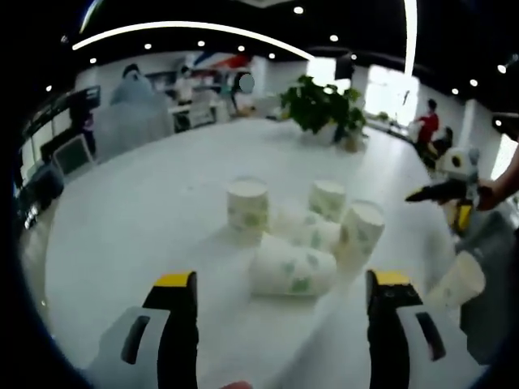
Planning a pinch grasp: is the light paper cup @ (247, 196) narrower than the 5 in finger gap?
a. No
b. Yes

b.

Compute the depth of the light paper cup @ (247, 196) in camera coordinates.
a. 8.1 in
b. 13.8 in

a.

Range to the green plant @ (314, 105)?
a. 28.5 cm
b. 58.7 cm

b.

